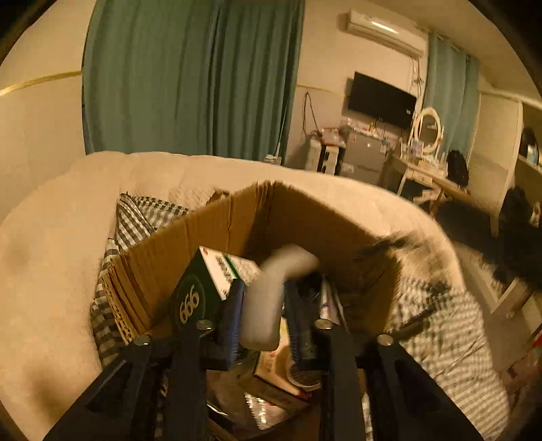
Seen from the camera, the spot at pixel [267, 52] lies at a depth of 156 cm.
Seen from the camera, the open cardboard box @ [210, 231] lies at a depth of 25 cm.
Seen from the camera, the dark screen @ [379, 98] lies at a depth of 153 cm.
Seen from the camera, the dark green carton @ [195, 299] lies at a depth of 17 cm.
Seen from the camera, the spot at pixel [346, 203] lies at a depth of 49 cm.
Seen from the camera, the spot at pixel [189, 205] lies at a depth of 44 cm.
